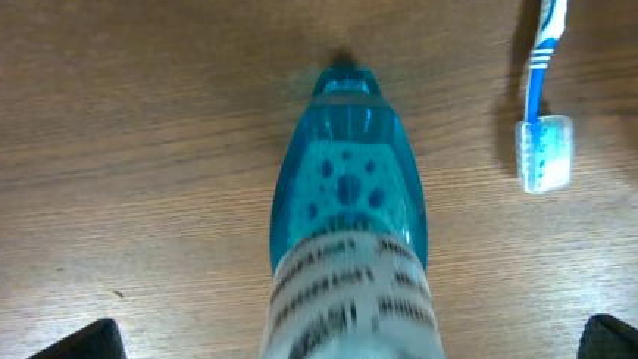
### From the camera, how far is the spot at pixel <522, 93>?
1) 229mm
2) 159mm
1

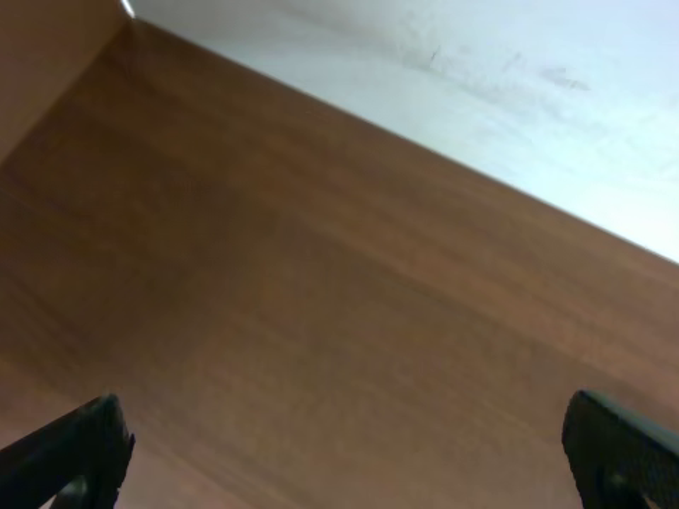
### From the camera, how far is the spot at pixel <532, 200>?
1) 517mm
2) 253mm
1

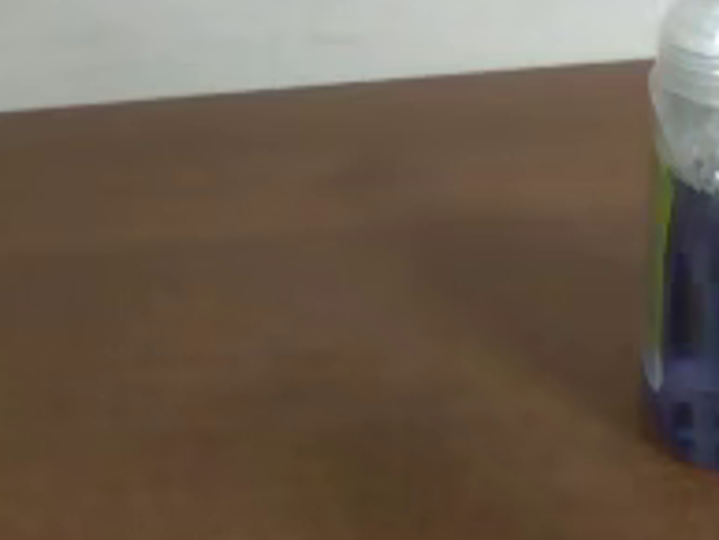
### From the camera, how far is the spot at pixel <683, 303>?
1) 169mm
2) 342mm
2

